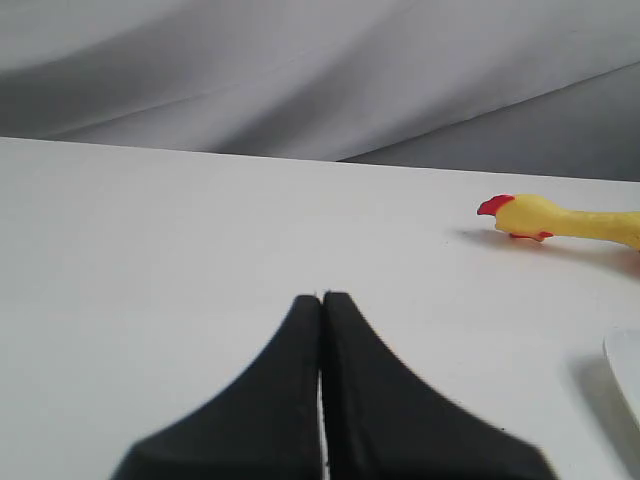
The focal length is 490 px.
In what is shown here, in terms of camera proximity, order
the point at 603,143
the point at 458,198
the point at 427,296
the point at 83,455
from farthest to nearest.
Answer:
1. the point at 603,143
2. the point at 458,198
3. the point at 427,296
4. the point at 83,455

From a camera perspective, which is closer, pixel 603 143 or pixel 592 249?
pixel 592 249

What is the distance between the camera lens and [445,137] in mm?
830

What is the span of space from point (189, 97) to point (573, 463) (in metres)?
0.569

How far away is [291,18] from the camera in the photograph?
0.632 m

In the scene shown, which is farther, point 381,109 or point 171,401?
point 381,109

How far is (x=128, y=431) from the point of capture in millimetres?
272

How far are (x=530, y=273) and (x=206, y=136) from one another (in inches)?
17.84

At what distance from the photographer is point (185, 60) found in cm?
62.5

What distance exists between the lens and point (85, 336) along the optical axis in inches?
13.18

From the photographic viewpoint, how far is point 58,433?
0.268 metres

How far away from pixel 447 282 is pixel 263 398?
0.367 meters

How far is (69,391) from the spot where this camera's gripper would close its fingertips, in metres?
0.238

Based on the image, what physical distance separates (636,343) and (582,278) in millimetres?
89

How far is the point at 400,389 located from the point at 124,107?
64.5 centimetres

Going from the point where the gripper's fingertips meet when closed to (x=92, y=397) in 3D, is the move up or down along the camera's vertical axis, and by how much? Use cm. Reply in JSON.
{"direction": "down", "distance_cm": 7.3}

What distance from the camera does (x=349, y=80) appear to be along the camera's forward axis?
69.5 cm

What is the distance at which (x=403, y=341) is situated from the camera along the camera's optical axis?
35.6 centimetres

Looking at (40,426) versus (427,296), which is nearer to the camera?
(40,426)

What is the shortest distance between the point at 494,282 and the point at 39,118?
0.573m

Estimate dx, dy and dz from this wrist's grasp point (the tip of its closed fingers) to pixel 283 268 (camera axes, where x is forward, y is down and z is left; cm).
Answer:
(29.9, 1.2, 3.0)

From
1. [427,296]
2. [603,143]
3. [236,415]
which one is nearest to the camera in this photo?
[236,415]

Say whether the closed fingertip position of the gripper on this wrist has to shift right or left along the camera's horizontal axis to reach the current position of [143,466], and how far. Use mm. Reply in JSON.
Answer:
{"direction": "left", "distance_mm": 20}

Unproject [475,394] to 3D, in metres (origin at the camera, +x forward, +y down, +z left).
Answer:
(0.317, 0.113, -0.101)

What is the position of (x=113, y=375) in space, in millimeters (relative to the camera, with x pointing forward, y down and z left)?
(305, 97, 125)

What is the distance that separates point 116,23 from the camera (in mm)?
586

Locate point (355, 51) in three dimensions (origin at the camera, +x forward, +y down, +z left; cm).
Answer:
(67.7, -22.7, -5.3)
